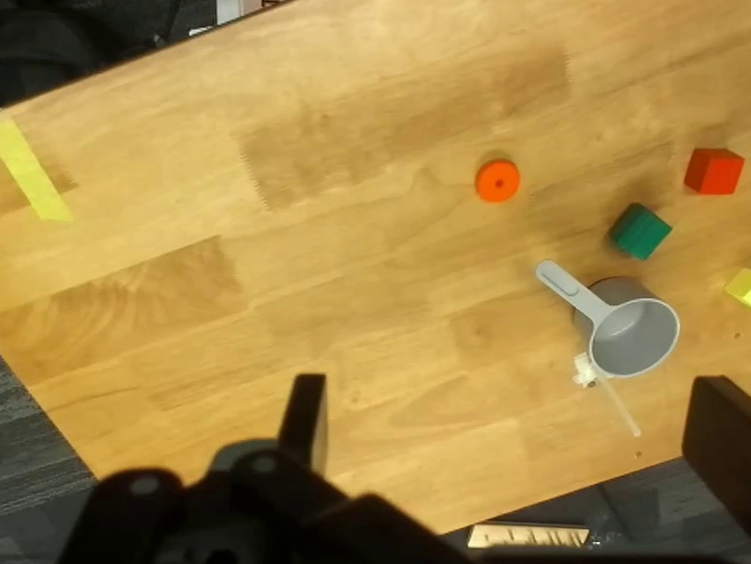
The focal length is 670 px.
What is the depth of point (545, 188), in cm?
59.1
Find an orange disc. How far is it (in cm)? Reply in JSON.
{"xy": [496, 181], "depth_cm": 57.4}
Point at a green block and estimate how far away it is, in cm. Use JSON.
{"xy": [638, 231], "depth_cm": 58.8}
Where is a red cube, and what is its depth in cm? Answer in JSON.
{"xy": [716, 165], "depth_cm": 57.0}
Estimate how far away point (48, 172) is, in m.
0.541
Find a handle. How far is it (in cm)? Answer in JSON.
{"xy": [557, 280], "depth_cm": 57.8}
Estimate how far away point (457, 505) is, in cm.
78.5
